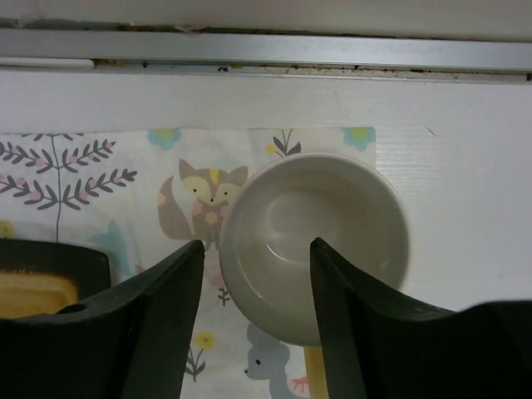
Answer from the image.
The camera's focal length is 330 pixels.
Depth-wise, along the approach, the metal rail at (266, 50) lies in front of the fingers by 16 centimeters.
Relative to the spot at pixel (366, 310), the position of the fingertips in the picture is higher.
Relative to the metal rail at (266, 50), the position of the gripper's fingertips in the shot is lower.
